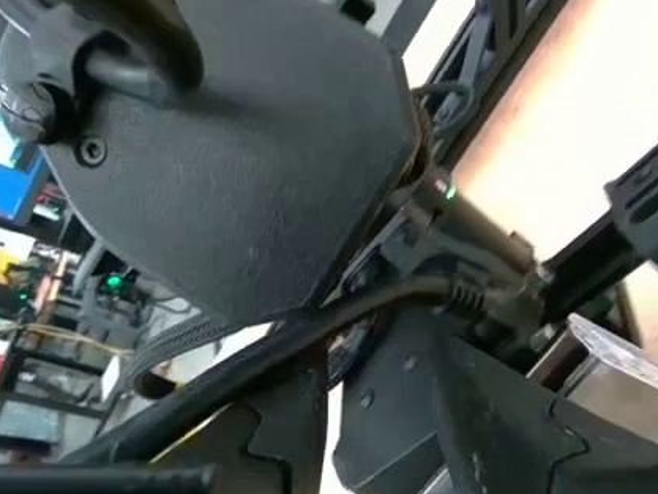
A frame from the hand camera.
- Judge whether the spot at pixel x=201, y=171 lies more than 1.7 in away from the camera. (Y/N)
- Y
- Judge whether the spot at pixel x=423, y=254 lies more than 4 in away from the camera. (Y/N)
- Y
- Judge whether the spot at pixel x=333, y=119 lies more than 2 in away from the camera. (Y/N)
- Y
- Judge whether the spot at pixel x=112, y=158 lies more than 5 in away from the camera. (Y/N)
- N
- Judge whether the spot at pixel x=616, y=479 lies more than 4 in away from the camera. (Y/N)
- N
